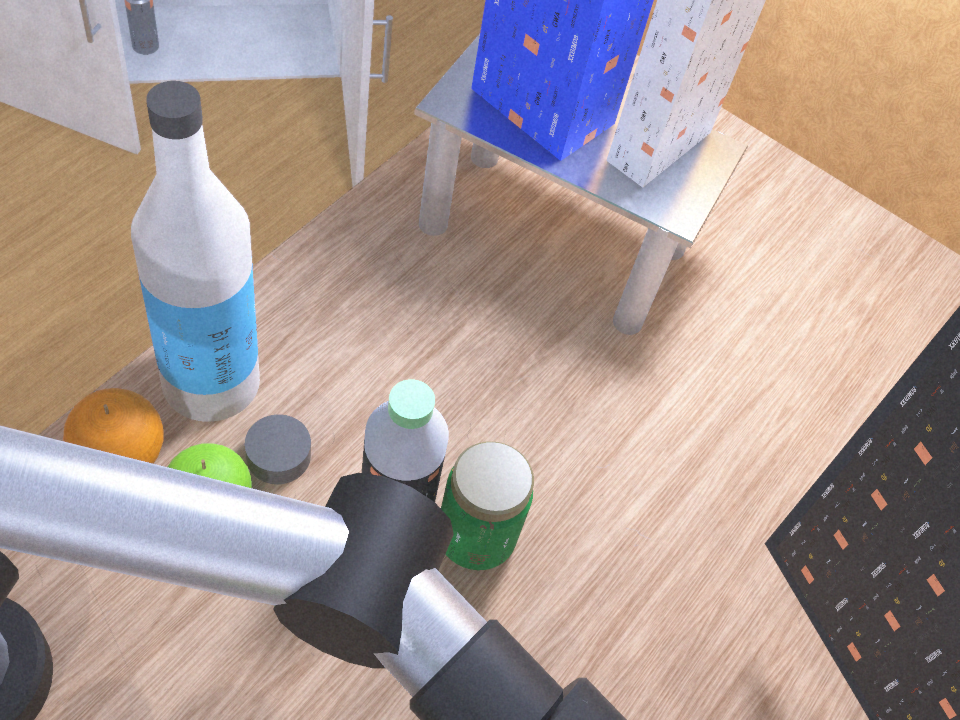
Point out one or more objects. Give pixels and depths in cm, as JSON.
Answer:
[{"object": "cap", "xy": [278, 449], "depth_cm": 83.7}, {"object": "jar", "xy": [487, 504], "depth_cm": 75.0}]

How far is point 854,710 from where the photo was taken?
2.640 ft

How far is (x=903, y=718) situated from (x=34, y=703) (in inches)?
21.41

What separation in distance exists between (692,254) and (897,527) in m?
0.43

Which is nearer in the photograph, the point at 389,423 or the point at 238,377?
the point at 389,423

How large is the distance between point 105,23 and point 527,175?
3.697 feet

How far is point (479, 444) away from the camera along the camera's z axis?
2.540 ft

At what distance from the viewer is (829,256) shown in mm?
1045

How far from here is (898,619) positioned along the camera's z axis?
25.94 inches

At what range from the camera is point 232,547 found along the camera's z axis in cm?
59.0

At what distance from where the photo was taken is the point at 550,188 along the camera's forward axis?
3.434 feet

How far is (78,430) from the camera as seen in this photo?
784 mm

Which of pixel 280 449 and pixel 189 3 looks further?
pixel 189 3

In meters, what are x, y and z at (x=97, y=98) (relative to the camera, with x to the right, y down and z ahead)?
(-0.695, -0.475, 2.033)

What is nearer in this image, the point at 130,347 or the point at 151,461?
the point at 151,461

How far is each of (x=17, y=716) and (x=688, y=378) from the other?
56.7 centimetres

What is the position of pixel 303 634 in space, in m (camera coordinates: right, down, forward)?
(-0.102, 0.159, 0.646)

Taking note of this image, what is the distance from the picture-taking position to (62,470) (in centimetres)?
56.1
